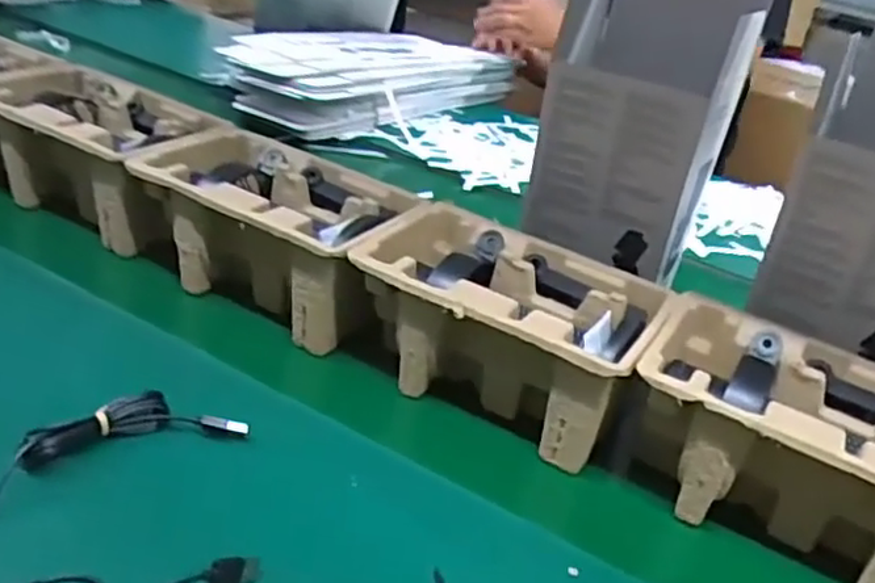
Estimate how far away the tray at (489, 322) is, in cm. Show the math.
Endpoints: (349, 250), (626, 383)
Physical size ≈ 24.4 cm
Apparent size = √((626 − 349)² + (383 − 250)²) = 307 px
Focal length ≈ 800 px
Depth = focal length × physical size / apparent size = 800 × 24.4 / 307 = 63.6 cm
